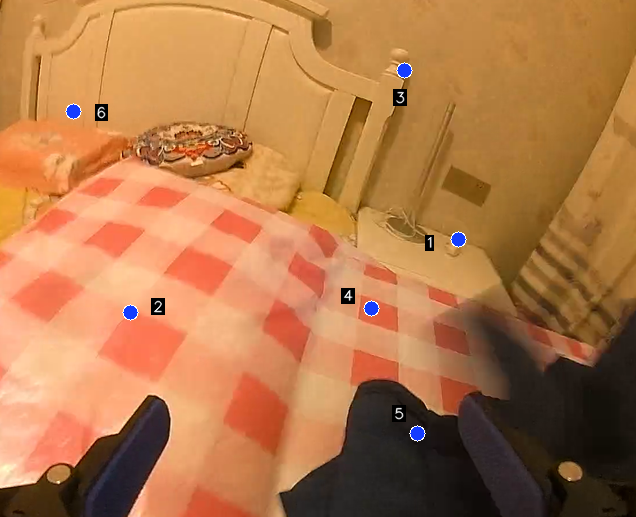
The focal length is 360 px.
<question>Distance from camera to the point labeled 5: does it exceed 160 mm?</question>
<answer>yes</answer>
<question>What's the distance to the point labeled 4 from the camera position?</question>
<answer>484 mm</answer>
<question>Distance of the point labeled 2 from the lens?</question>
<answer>284 mm</answer>
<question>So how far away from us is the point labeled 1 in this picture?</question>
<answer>1291 mm</answer>
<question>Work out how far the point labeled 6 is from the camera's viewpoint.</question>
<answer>1147 mm</answer>
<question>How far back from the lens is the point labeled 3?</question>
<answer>1037 mm</answer>
